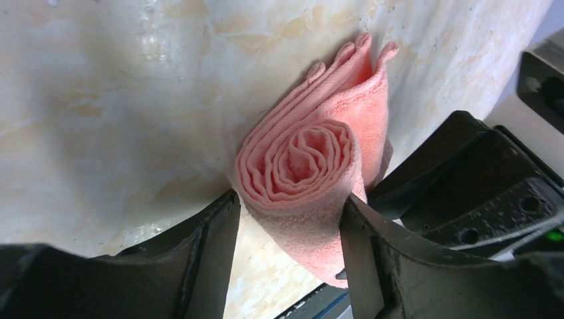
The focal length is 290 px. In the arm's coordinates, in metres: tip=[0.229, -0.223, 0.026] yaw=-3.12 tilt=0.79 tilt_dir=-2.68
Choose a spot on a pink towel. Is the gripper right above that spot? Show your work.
Pink towel: pixel (310, 156)
Spot straight below the gripper: (286, 196)
Offset right in the picture ≈ 0.005 m
Offset up in the picture ≈ 0.027 m
Picture right, in the arm's axes = (cos(yaw), sin(yaw)) = (cos(-3.12), sin(-3.12)) = (-1.000, -0.022)
Picture up, in the arm's axes = (-sin(yaw), cos(yaw)) = (0.022, -1.000)
Move = offset right × picture right + offset up × picture up = 0.005 × (-1.000, -0.022) + 0.027 × (0.022, -1.000) = (-0.004, -0.027) m
New position = tip + move = (0.229, -0.223) + (-0.004, -0.027) = (0.225, -0.250) m
Length of the move = √((-0.004)² + (-0.027)²) = 0.027 m
Lined up (within 0.02 m)? 0.027 ≥ 0.02, so no
